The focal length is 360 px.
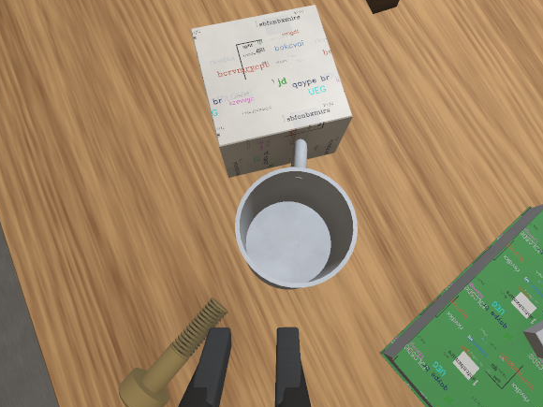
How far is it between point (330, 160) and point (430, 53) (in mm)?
167

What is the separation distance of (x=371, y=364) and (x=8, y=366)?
1.230 metres

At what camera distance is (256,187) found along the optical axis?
0.256m

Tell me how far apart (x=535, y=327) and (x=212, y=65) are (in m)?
0.335

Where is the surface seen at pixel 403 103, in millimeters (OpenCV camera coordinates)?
(137, -104, 374)

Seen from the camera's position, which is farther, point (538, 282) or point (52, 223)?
point (52, 223)

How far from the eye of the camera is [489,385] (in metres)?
0.278

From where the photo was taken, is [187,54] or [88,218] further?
[187,54]

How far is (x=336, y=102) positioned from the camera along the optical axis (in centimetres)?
28.7

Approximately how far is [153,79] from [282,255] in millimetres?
224

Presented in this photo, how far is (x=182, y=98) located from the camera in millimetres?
370

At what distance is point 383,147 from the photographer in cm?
36.1

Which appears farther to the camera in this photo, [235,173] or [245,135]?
[235,173]

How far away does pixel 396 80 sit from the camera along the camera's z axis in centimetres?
38.0

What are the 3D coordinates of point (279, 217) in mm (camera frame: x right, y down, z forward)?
(7, 13, 338)

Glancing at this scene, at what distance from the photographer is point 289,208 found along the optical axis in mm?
340

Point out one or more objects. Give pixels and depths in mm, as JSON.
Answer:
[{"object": "bolt", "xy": [152, 383], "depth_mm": 279}, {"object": "book", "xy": [488, 339], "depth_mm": 287}, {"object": "mug", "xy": [296, 225], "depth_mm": 336}, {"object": "box", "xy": [271, 88], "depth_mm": 289}]

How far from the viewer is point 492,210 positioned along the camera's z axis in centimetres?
34.7
